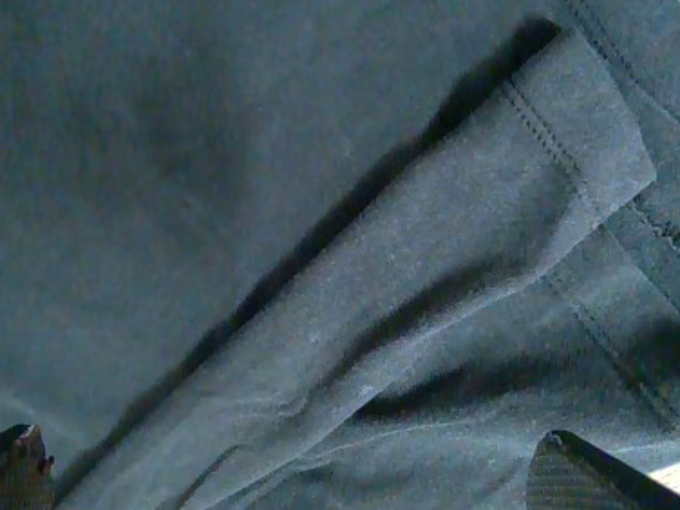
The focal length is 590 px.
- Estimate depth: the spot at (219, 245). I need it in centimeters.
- Approximately 22.3 cm.
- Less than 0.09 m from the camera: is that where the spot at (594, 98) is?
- Nope.
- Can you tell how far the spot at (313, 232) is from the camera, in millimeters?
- Approximately 213 mm.
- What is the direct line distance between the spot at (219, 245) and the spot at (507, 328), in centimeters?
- Approximately 10.8 cm.
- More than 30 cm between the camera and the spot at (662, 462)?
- Nope.
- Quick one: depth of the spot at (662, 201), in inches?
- Approximately 7.4 in.
